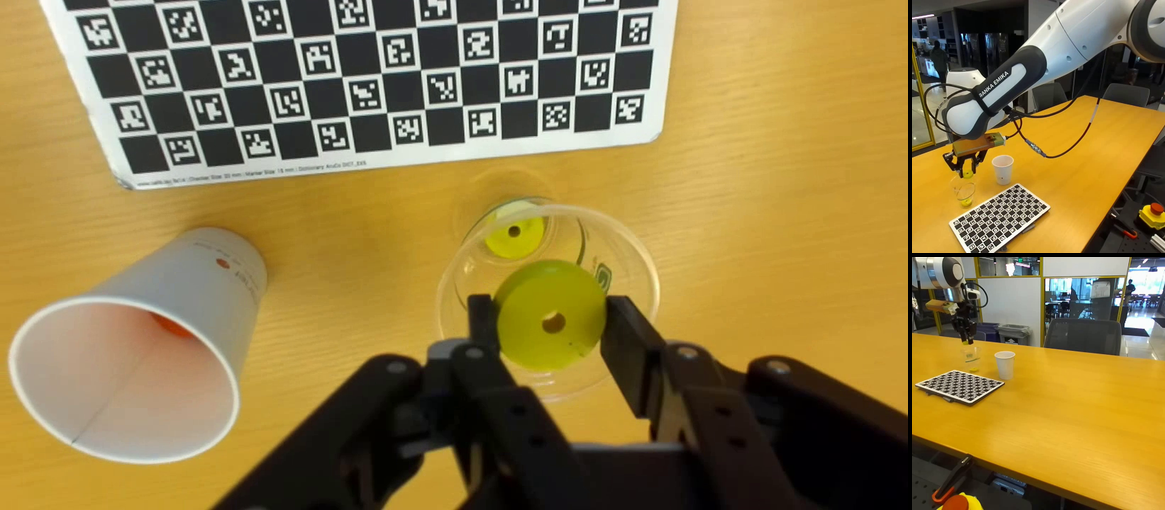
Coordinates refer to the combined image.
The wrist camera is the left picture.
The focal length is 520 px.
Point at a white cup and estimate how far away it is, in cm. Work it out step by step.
Position in the image: (213, 298)
Edges: (112, 276), (206, 451)
Size in the image = sqrt((206 - 112)^2 + (451 - 276)^2) = 199 px
Actual size ≈ 8.7 cm
Distance from the camera = focal length * actual size / size in the image = 520 * 8.7 / 199 = 22.7 cm
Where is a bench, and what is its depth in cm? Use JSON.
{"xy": [354, 283], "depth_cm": 32.7}
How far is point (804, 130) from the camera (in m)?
0.303
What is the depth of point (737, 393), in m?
0.102
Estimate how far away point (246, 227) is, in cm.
30.6
